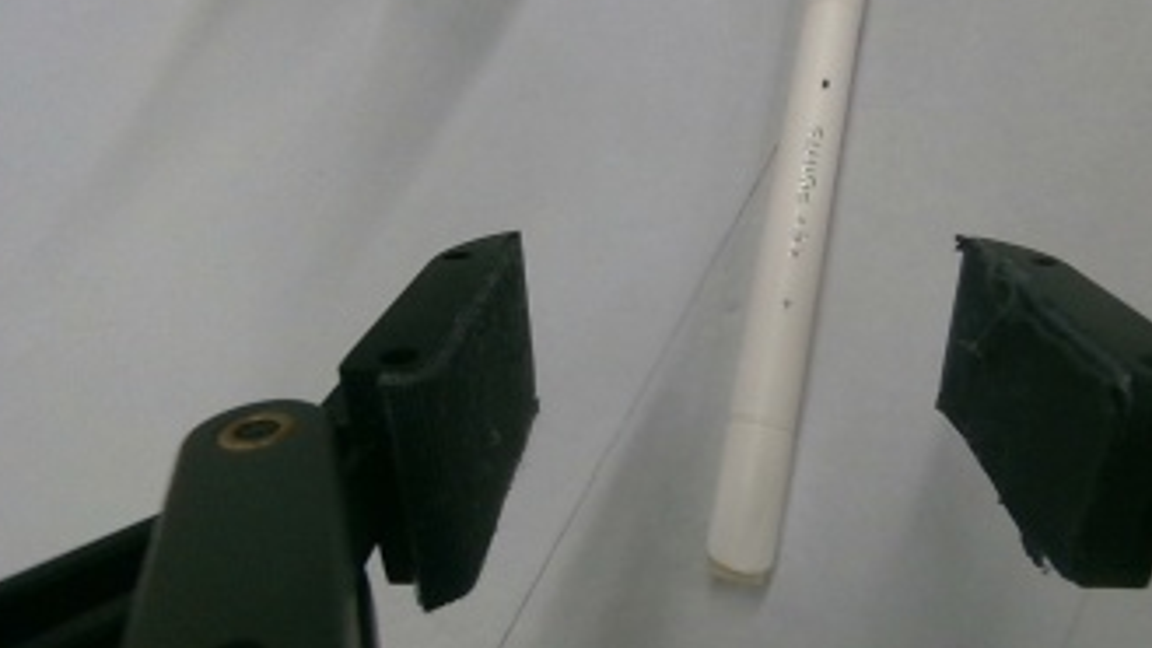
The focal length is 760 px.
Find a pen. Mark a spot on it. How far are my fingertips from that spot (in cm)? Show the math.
Where the fingertips would meet: at (723, 331), depth: about 10.8 cm
Pen: at (796, 243), depth: about 14.6 cm
Ahead = object depth - fingertip depth = 14.6 - 10.8 = 3.8 cm
Right of the fingertips: about 1.6 cm
Down from the fingertips: about -1.9 cm
Total distance = sqrt(ahead^2 + right^2 + down^2) = sqrt(3.8^2 + 1.6^2 + (-1.9)^2) = 4.5 cm
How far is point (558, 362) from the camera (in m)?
0.156
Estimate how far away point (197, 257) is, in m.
0.165
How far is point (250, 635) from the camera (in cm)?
5.3
